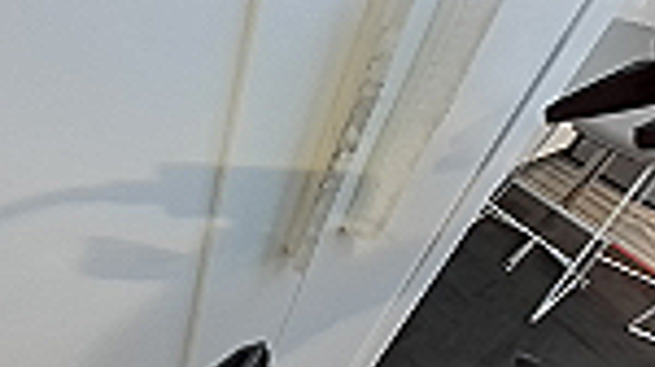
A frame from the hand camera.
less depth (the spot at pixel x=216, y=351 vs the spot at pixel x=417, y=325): The spot at pixel x=216, y=351.
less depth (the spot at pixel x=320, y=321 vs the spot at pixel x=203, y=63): The spot at pixel x=203, y=63.
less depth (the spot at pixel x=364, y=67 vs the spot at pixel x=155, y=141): The spot at pixel x=155, y=141.
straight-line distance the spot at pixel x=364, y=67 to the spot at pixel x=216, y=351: 29.3 cm.
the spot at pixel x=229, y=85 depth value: 18.4 cm.
